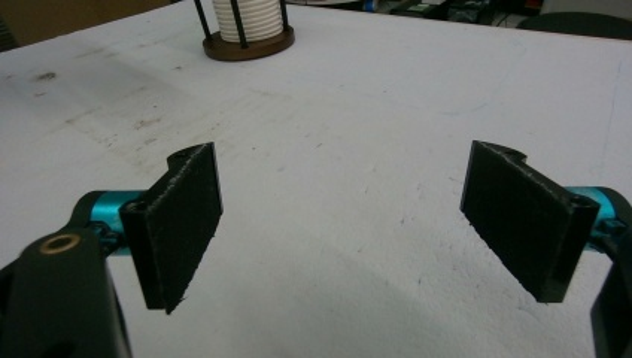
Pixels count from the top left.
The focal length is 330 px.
<question>Need the camera-distance difference: the point at (x=266, y=154) minus the point at (x=269, y=324).</question>
<answer>~9 centimeters</answer>
<question>which one is more distant the point at (x=60, y=220) or the point at (x=507, y=275)</question>
<answer>the point at (x=60, y=220)</answer>
<question>How far is the point at (x=322, y=334) from me, looking through this camera?</question>
<answer>~12 centimeters</answer>
<question>Give me the depth of the point at (x=249, y=270).</question>
<answer>~15 centimeters</answer>
<question>I want to know how far the point at (x=269, y=324) is from the point at (x=249, y=270).</question>
<answer>~3 centimeters</answer>
<question>What depth would a depth sensor at the camera report for the point at (x=342, y=300)?</question>
<answer>~13 centimeters</answer>
<question>Measure the point at (x=507, y=275) to the point at (x=342, y=300), straight line.</question>
<answer>~7 centimeters</answer>
